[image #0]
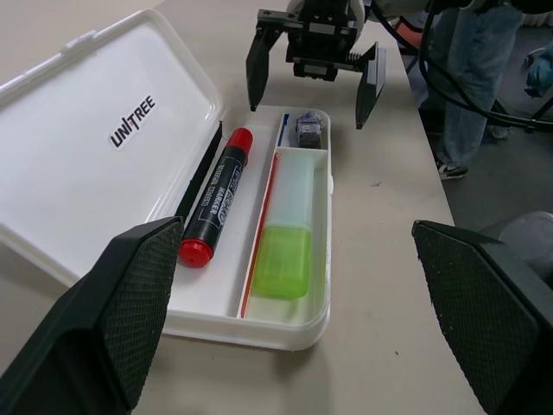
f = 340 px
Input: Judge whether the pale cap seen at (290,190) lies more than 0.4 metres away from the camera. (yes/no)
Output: no
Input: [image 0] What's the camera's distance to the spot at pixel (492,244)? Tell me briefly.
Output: 0.075 metres.
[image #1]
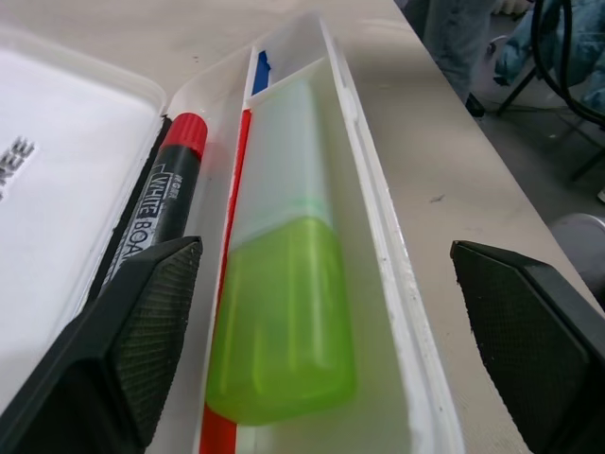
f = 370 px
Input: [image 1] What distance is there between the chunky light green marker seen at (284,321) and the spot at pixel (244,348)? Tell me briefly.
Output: Looks like 0.012 metres.
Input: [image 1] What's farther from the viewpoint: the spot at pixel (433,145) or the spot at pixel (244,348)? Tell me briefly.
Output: Farther: the spot at pixel (433,145)
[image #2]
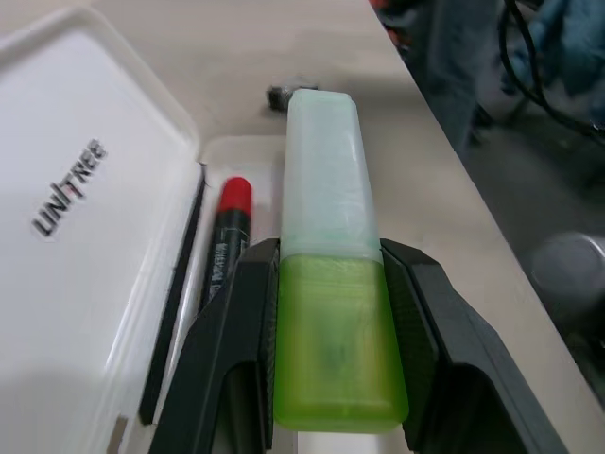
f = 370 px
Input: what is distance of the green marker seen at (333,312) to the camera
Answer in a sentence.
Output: That's 0.079 metres.
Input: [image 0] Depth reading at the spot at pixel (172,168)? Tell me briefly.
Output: 0.239 metres, roughly.
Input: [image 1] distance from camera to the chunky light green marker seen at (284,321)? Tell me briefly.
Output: Somewhere near 0.088 metres.
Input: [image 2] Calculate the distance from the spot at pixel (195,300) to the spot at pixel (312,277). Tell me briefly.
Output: About 0.104 metres apart.
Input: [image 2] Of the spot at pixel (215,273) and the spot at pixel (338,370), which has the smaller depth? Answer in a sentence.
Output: Pretty sure it's the spot at pixel (338,370).
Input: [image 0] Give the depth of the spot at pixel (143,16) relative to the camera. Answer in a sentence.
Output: It's about 0.234 metres away.
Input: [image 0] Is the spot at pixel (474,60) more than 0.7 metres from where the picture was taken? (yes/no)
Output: yes
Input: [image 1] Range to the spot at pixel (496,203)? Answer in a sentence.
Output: It's roughly 0.198 metres from the lens.
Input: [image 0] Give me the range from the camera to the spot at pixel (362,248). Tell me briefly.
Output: Looks like 0.214 metres.
